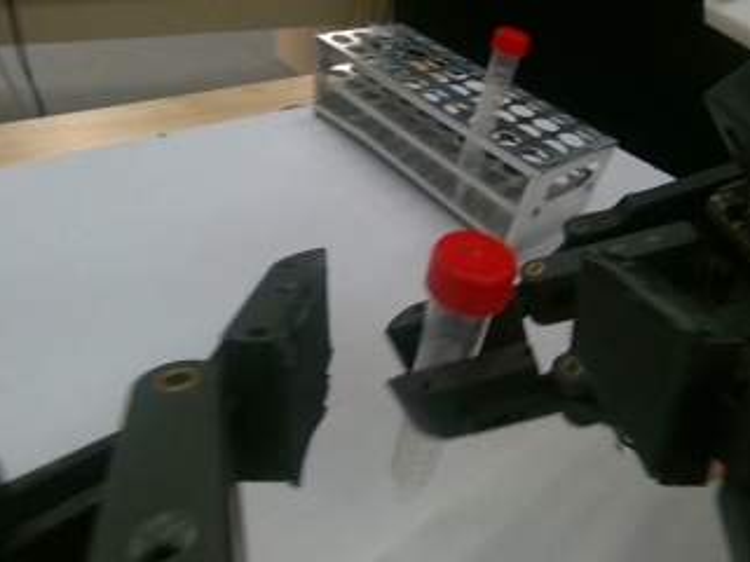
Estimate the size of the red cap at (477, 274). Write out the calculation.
Physical size ≈ 2.0 cm
Endpoints: (429, 265), (512, 281)
Size in the image = √((512 - 429)² + (281 - 265)²) = 85 px
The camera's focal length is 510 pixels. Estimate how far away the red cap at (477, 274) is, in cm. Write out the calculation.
Depth = focal length · physical size / size in the image = 510 · 2.0 / 85 = 12.0 cm
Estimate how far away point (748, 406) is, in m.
0.066
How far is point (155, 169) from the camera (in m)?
0.374
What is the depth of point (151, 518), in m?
0.051
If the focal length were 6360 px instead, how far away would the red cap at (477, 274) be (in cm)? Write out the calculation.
Depth = focal length · physical size / size in the image = 6360 · 2.0 / 85 = 149.6 cm
